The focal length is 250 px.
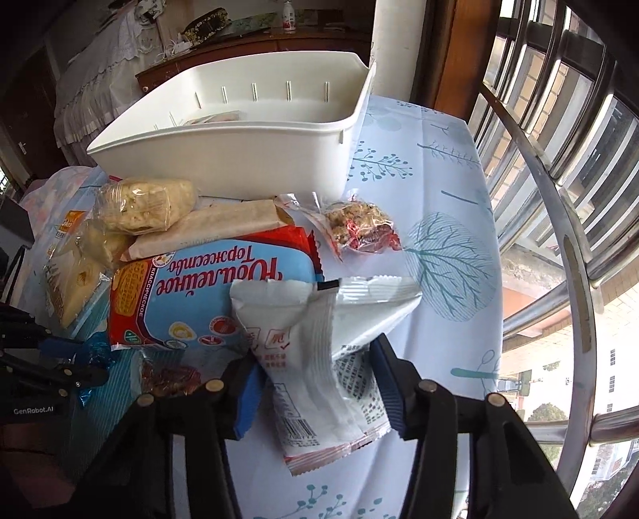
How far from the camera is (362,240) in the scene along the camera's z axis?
0.505 ft

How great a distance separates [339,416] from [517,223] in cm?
28.8

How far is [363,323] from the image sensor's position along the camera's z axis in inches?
3.98

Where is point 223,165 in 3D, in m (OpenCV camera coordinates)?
(-0.075, -0.085, 0.165)

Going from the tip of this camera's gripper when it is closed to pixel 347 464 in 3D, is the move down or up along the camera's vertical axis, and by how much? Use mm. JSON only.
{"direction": "down", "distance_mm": 80}

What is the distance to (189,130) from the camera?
0.132 m

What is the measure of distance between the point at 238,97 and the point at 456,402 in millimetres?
456

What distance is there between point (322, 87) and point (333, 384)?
0.369 m

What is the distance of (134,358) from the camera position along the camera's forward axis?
0.134 metres

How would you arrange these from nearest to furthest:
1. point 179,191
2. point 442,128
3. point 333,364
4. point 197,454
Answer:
point 197,454, point 333,364, point 179,191, point 442,128

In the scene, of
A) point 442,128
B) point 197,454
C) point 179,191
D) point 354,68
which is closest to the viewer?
point 197,454

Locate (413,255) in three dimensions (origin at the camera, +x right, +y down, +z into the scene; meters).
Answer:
(0.073, -0.015, 0.181)

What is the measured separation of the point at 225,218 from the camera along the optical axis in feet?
0.498

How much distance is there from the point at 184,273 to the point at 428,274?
0.169 meters

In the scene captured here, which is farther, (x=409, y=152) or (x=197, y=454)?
(x=409, y=152)

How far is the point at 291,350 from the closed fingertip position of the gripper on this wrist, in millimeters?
38

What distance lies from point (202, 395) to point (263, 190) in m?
0.161

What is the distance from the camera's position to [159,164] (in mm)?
171

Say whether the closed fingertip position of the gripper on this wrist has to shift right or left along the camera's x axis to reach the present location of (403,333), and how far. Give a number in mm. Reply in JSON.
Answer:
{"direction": "right", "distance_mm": 55}

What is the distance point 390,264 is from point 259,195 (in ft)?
0.396

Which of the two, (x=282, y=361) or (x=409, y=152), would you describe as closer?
(x=282, y=361)

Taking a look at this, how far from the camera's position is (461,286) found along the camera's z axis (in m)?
0.168

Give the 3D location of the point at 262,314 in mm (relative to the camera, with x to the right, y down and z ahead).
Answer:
(-25, 18, 105)

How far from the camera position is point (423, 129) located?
27.1cm

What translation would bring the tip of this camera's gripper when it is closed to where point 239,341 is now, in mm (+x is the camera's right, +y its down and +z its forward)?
(-47, 1, 2)

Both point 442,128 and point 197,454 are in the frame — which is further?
point 442,128

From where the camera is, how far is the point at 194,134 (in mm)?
135
